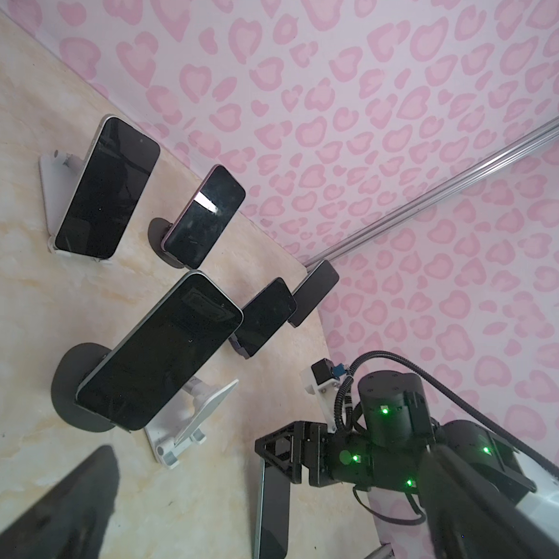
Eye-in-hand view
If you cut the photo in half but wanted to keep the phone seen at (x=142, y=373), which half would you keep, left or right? left
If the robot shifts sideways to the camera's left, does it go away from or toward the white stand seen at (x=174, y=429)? toward
